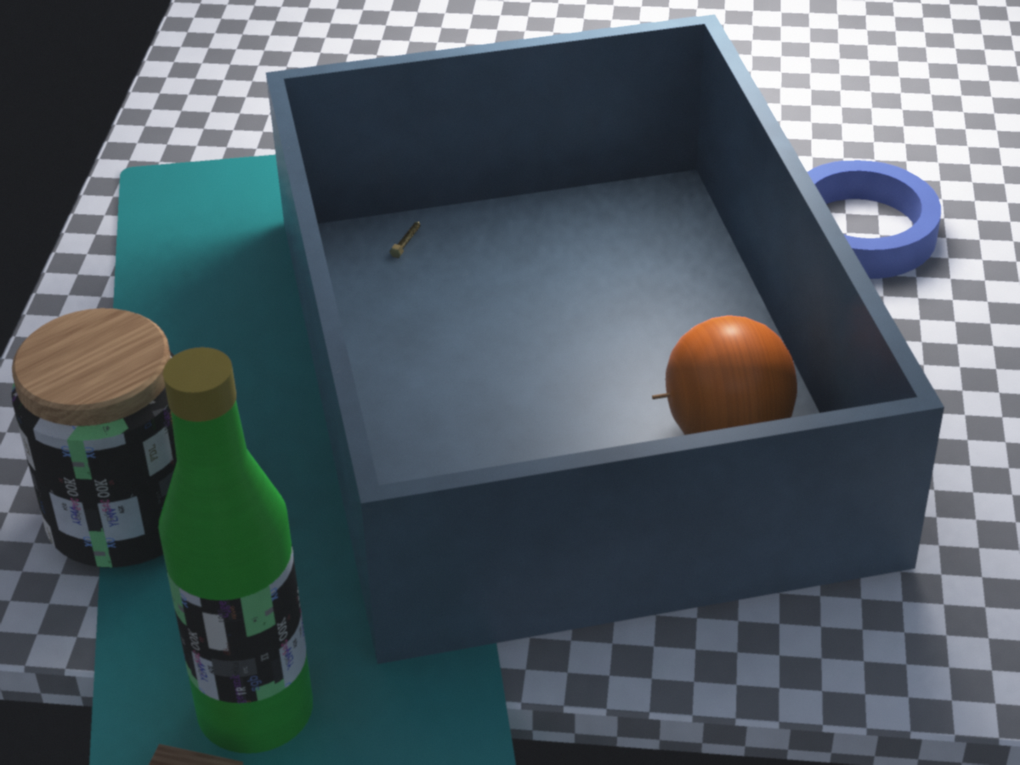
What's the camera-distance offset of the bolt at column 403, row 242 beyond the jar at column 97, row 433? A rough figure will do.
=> 28 cm.
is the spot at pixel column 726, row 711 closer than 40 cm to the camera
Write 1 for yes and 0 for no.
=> 0
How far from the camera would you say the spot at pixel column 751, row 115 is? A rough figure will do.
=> 117 cm.
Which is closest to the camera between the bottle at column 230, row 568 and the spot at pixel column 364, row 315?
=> The bottle at column 230, row 568.
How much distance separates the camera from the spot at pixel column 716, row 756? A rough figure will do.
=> 209 cm.
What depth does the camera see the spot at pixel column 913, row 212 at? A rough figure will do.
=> 127 cm.
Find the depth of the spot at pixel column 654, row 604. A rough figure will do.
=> 101 cm.
